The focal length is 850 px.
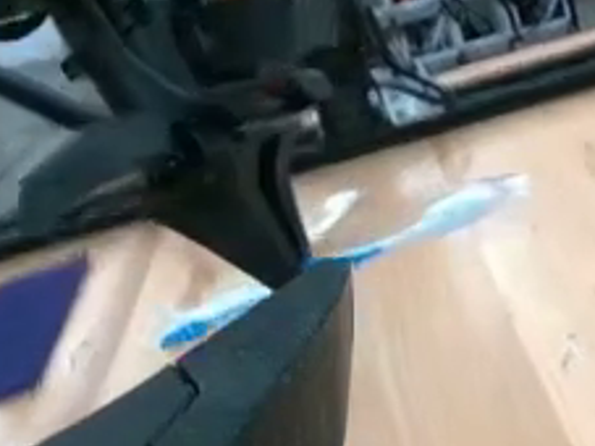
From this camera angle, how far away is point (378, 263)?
1.800 ft

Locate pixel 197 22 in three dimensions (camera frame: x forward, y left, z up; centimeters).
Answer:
(38.7, 4.4, 9.1)

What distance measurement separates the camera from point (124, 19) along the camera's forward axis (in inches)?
14.54

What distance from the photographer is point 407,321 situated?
0.477 meters

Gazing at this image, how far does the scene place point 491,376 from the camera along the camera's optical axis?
40.8 centimetres

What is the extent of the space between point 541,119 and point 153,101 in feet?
1.349

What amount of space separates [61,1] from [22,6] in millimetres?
21

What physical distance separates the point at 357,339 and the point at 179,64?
7.31 inches

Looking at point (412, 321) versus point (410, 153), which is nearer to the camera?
point (412, 321)

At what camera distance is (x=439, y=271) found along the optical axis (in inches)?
20.31

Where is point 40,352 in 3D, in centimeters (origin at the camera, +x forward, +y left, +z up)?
(58.9, 16.4, -8.3)

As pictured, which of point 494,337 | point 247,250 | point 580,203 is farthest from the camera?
point 580,203

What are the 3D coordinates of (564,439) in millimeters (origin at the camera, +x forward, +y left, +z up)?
(352, -113, -91)

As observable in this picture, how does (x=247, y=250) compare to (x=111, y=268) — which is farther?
(x=111, y=268)

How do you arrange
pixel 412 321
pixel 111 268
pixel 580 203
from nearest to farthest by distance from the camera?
pixel 412 321 < pixel 580 203 < pixel 111 268

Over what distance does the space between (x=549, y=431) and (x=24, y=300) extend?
44.9 centimetres

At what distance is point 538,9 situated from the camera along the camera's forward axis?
2255 millimetres

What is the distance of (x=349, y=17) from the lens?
70.6 cm

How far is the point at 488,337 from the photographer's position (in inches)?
17.22

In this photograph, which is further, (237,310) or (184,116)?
(237,310)

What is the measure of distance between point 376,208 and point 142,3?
11.71 inches

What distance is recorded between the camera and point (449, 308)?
1.562ft

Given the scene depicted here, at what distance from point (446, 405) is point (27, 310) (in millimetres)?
372
